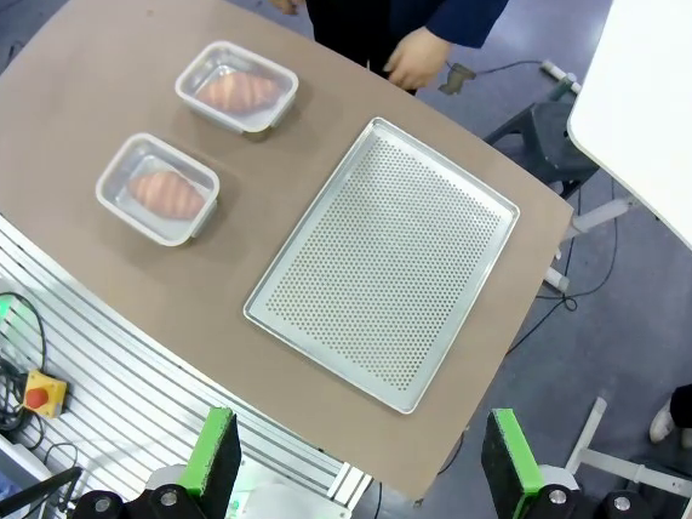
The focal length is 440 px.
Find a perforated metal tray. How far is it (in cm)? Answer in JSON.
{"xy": [384, 262], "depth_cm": 69.8}
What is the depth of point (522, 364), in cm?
165.3
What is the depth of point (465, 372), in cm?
69.6
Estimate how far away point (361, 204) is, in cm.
70.5
